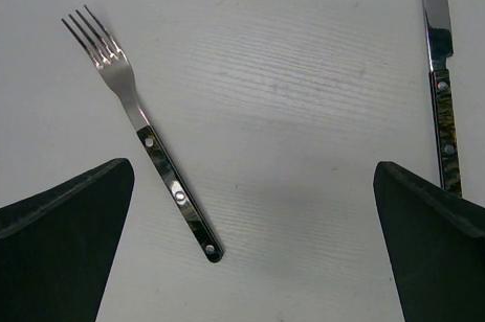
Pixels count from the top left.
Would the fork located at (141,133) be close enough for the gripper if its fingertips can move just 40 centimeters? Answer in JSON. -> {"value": true}
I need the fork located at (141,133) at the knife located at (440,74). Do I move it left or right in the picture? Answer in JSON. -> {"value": "right"}
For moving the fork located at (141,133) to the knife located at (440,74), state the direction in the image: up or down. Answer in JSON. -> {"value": "up"}
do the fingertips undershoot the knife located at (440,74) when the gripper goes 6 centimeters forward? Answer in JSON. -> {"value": true}
